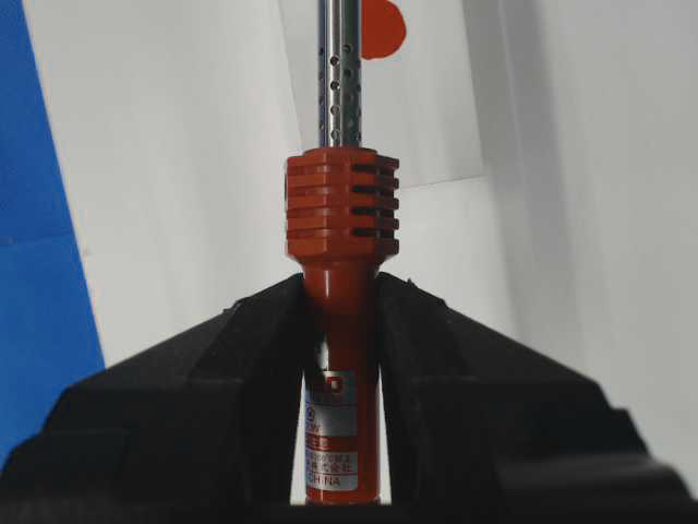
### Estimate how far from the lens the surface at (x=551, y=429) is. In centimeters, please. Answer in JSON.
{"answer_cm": 7.6}

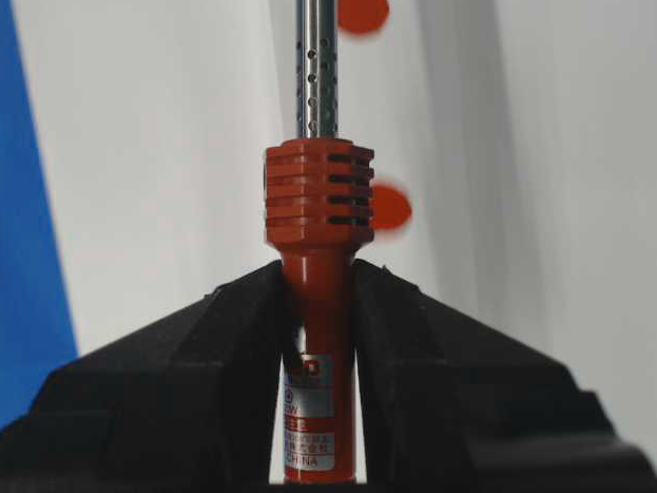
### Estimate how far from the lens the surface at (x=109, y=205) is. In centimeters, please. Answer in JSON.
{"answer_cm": 24.3}

